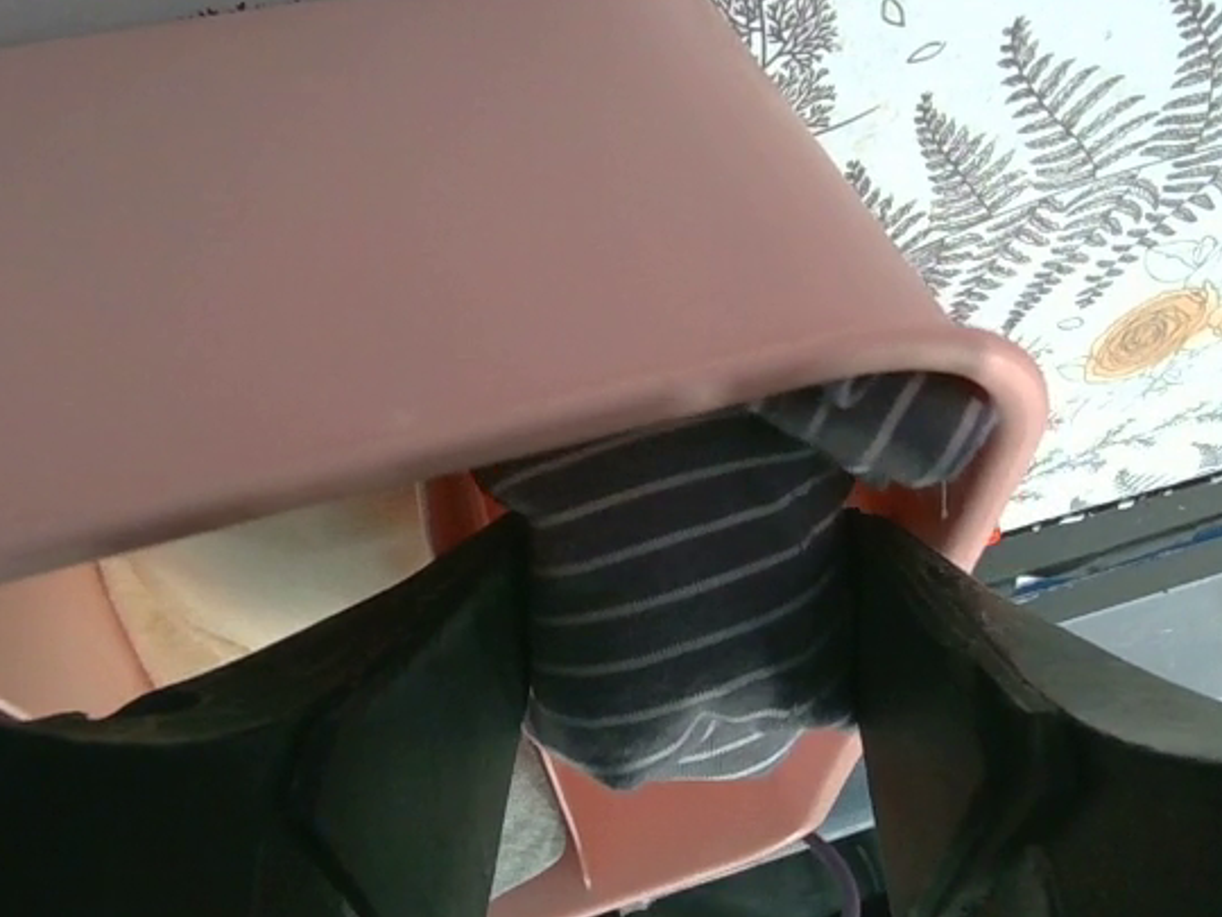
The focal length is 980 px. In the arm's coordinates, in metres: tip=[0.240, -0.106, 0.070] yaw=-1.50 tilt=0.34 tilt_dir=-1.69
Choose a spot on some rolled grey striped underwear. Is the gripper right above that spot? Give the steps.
Rolled grey striped underwear: at (702, 517)
Going straight down, the gripper lands at: (682, 533)
Error right in the image ≈ -0.003 m
Error up in the image ≈ 0.034 m
Image right, in the arm's axes = (cos(yaw), sin(yaw)) = (cos(-1.50), sin(-1.50)) = (0.071, -0.997)
Image up, in the arm's axes = (-sin(yaw), cos(yaw)) = (0.997, 0.071)
Move = error right × image right + error up × image up = -0.003 × (0.071, -0.997) + 0.034 × (0.997, 0.071) = (0.034, 0.005) m
Goal = tip + move = (0.240, -0.106) + (0.034, 0.005) = (0.274, -0.101) m
Distance to move = √(0.034² + 0.005²) = 0.034 m
Lined up (within 0.02 m)? 0.034 ≥ 0.02, so no
